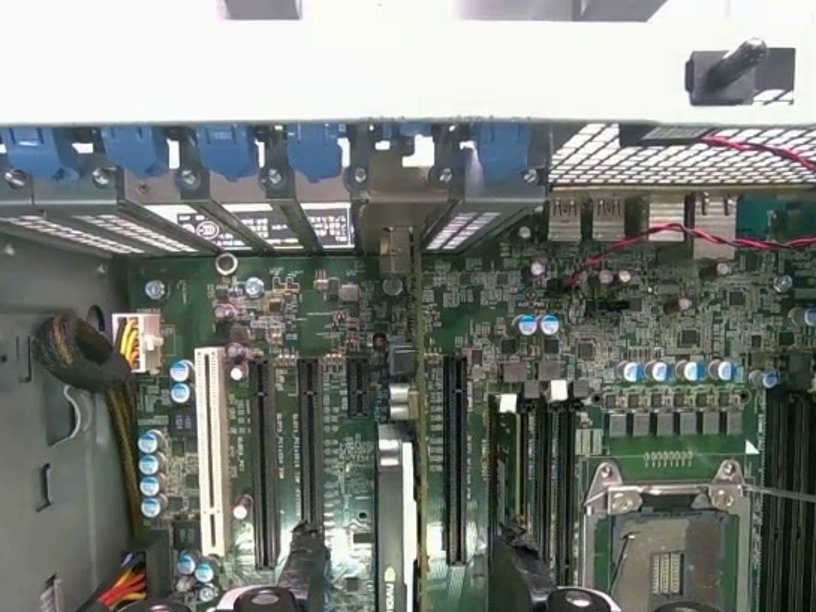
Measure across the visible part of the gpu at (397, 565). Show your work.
Actual size ≈ 1.2 cm
Edges: (375, 565), (413, 565)
Size in the image = 413 - 375 = 38 px
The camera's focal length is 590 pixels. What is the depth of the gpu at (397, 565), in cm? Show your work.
Depth = focal length · actual size / size in the image = 590 · 1.2 / 38 = 18.6 cm
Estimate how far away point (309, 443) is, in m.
0.25
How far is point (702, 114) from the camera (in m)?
0.10
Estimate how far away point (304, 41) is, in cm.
9.7
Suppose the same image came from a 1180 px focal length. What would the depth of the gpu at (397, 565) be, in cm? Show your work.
Depth = focal length · actual size / size in the image = 1180 · 1.2 / 38 = 37.3 cm
